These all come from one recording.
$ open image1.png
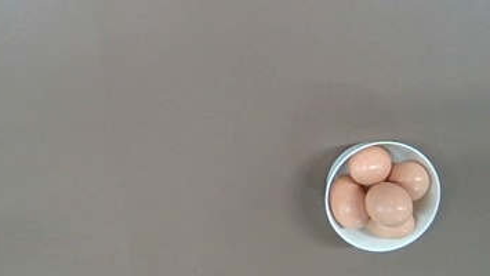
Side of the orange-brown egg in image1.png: right.
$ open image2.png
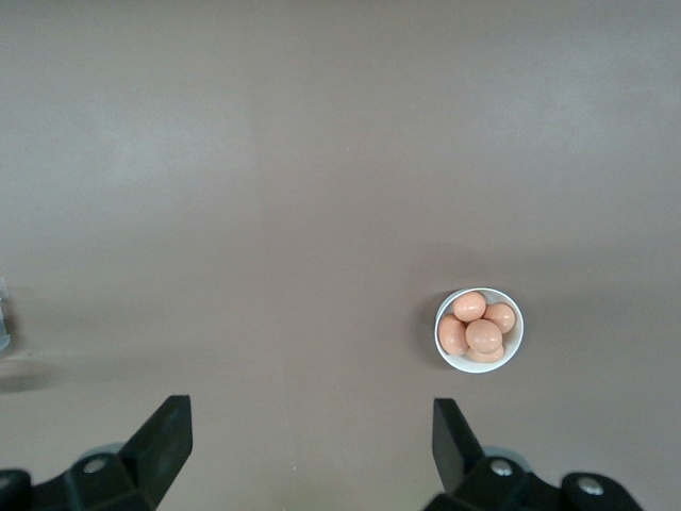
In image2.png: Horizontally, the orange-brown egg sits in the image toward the right.
